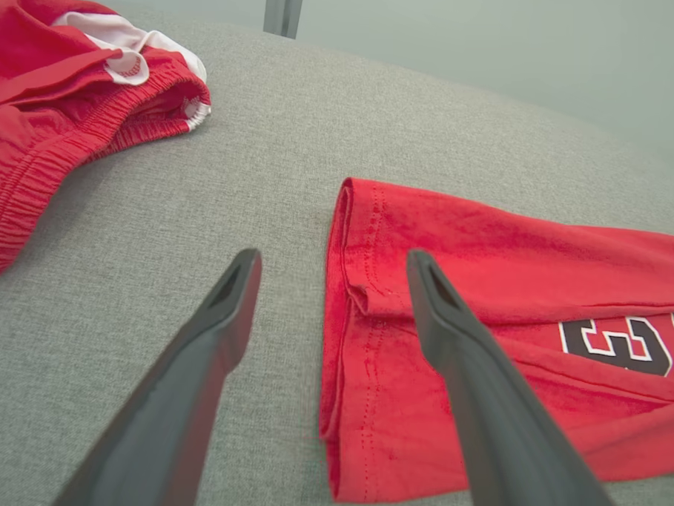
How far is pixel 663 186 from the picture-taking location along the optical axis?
37.6 centimetres

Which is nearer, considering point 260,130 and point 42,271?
point 42,271

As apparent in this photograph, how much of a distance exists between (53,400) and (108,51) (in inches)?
6.84

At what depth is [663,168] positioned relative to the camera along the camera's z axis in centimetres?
41.8

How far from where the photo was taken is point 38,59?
0.632ft

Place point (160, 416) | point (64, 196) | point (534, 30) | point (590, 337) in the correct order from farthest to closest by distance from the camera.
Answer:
point (534, 30)
point (590, 337)
point (64, 196)
point (160, 416)

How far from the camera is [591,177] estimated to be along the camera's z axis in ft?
1.09

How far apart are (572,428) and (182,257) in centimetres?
22.0

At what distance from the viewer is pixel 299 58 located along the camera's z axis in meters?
0.35

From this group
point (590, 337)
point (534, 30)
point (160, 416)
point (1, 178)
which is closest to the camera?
point (160, 416)

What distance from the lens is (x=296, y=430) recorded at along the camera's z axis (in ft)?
0.53

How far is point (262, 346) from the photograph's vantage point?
172 mm

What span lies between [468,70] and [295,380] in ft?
2.44

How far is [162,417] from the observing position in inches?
2.41

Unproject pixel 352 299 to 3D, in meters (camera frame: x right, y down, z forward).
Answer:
(0.007, 0.023, 0.187)

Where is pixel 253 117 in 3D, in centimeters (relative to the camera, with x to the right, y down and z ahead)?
(-6.1, -9.9, 25.8)

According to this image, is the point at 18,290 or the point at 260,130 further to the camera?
the point at 260,130

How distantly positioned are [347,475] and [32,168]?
0.19m

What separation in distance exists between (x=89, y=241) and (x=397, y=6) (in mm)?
673

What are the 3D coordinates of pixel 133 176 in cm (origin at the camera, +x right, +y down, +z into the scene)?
(-11.8, -4.5, 20.2)

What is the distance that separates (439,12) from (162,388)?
2.511ft

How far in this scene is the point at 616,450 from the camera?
189 millimetres
